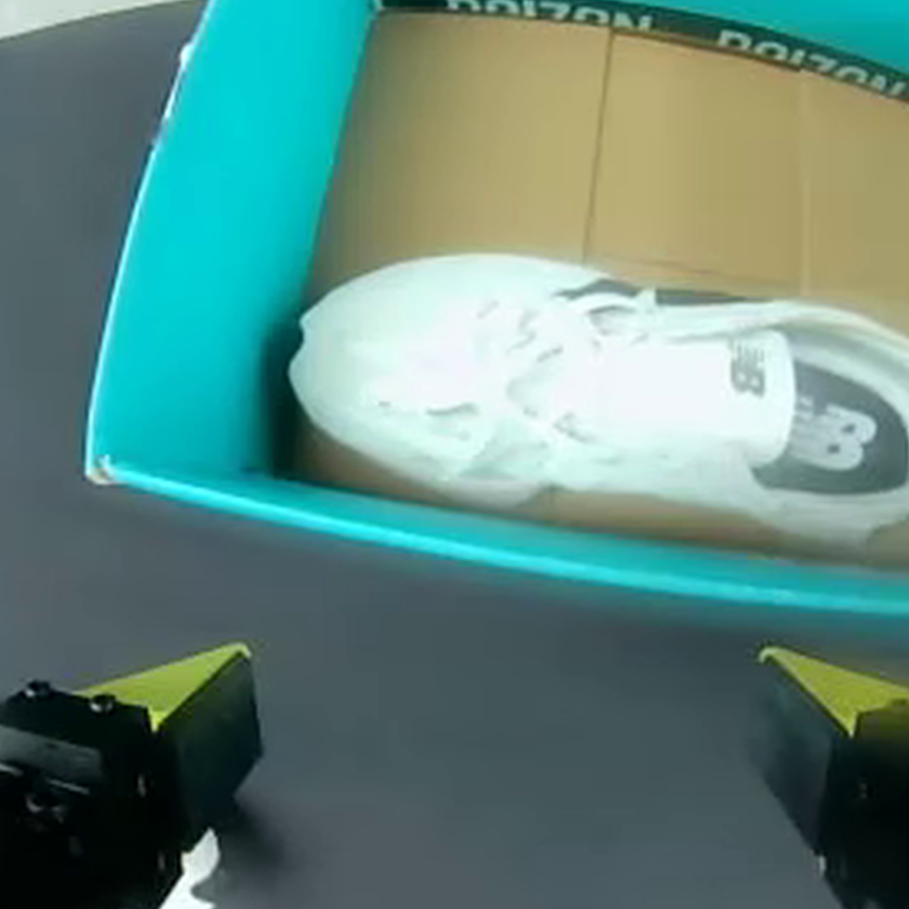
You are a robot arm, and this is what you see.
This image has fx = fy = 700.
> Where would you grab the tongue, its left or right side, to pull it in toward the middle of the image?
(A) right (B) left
B
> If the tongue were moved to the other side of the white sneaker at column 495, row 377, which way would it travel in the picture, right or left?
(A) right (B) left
B
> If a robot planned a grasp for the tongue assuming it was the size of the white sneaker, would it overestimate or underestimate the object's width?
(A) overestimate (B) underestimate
A
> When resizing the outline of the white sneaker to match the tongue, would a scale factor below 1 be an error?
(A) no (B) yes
A
